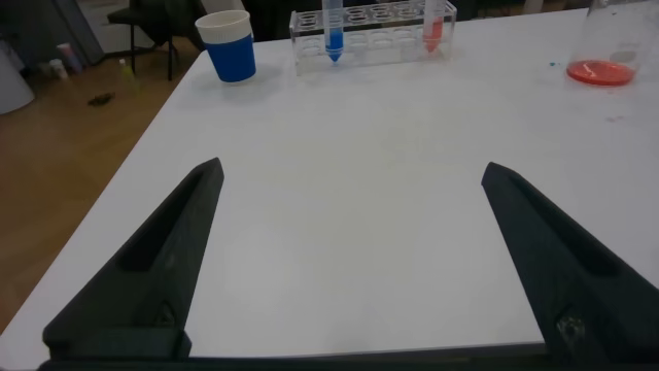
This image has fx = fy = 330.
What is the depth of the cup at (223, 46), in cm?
46.2
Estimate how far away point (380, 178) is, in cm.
32.8
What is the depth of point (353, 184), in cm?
32.6
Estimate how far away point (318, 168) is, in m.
0.348
